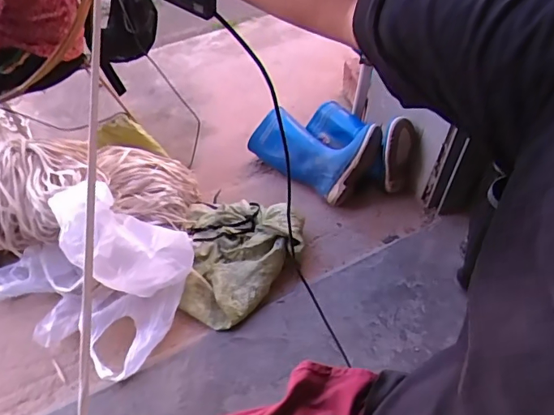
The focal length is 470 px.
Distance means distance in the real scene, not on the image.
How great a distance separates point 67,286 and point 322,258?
0.58 metres

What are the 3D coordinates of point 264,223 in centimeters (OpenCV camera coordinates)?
(-2.9, 3.7, 110.5)

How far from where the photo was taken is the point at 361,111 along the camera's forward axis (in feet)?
4.13

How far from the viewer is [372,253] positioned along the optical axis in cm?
110.0

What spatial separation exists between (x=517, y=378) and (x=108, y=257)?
837 mm

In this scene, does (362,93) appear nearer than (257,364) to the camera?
No

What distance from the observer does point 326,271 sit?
108.8 cm

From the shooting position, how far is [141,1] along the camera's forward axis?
45.21 inches

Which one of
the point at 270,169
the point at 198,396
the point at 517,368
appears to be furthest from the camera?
the point at 270,169

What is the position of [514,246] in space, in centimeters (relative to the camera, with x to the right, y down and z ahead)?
(15.1, 2.5, 30.1)

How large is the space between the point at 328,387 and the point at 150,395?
551mm

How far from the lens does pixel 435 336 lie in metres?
0.98

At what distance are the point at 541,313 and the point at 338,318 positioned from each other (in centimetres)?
78.0

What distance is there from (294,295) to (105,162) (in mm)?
543

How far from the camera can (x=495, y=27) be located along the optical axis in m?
0.30

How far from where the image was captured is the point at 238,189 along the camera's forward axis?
1263mm

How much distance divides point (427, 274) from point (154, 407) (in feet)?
2.09

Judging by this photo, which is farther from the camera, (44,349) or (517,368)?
(44,349)

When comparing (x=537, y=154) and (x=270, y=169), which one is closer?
(x=537, y=154)

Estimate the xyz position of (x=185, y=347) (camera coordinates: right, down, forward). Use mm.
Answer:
(-197, 301, 1017)

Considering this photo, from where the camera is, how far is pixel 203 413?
929 millimetres

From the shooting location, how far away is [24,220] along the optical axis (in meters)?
1.02

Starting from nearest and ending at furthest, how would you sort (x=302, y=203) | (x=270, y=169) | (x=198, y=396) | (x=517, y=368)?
(x=517, y=368), (x=198, y=396), (x=302, y=203), (x=270, y=169)
